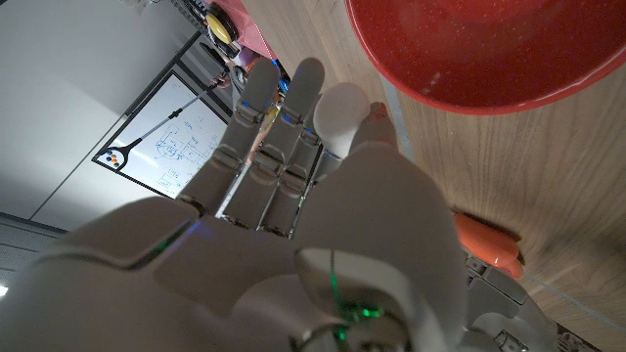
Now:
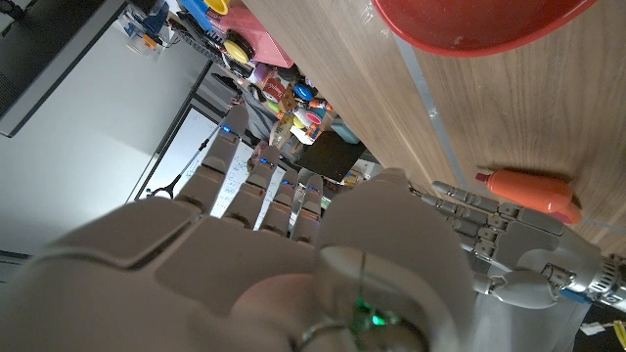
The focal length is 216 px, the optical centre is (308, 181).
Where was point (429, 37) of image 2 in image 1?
[404, 74]
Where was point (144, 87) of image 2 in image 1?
[122, 39]
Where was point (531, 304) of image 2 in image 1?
out of view
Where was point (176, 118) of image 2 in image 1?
[154, 82]
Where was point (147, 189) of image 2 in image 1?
[109, 151]
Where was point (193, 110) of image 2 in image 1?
[173, 76]
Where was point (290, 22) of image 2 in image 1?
[272, 12]
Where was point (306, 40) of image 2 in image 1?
[289, 37]
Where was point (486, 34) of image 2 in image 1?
[459, 88]
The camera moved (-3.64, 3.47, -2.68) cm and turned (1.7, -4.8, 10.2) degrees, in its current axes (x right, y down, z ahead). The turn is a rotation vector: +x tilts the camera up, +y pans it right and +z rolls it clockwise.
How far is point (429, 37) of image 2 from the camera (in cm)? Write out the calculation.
In image 1: (404, 74)
Lens distortion: small, but non-square pixels can throw off triangulation
Estimated depth: about 22.0 cm
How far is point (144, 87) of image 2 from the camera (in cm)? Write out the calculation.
In image 1: (122, 39)
Lens distortion: small, but non-square pixels can throw off triangulation
Estimated depth: about 167.9 cm
